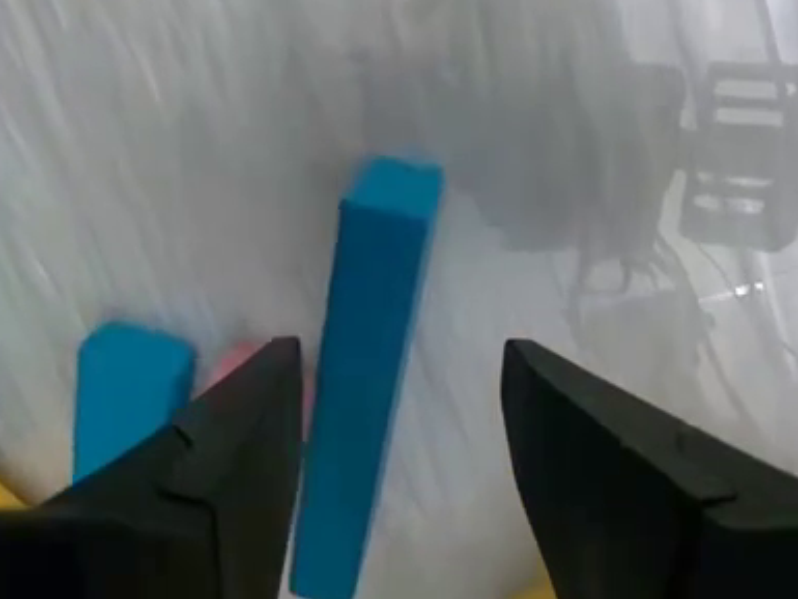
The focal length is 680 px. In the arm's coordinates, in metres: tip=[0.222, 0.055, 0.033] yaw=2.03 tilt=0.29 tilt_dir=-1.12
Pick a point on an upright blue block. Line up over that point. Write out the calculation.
Upright blue block: pixel (363, 376)
Spot straight below the gripper: (417, 333)
Error right in the picture ≈ -0.009 m
Error up in the picture ≈ -0.010 m
Picture right, in the arm's axes = (cos(yaw), sin(yaw)) = (cos(2.03), sin(2.03)) = (-0.443, 0.896)
Picture up, in the arm's axes = (-sin(yaw), cos(yaw)) = (-0.896, -0.443)
Move = error right × picture right + error up × picture up = -0.009 × (-0.443, 0.896) + (-0.010) × (-0.896, -0.443) = (0.013, -0.004) m
Goal = tip + move = (0.222, 0.055) + (0.013, -0.004) = (0.235, 0.051) m
Length of the move = √(0.013² + (-0.004)²) = 0.014 m
Lined up to begin with (within 0.02 m)? 0.014 < 0.02, so yes
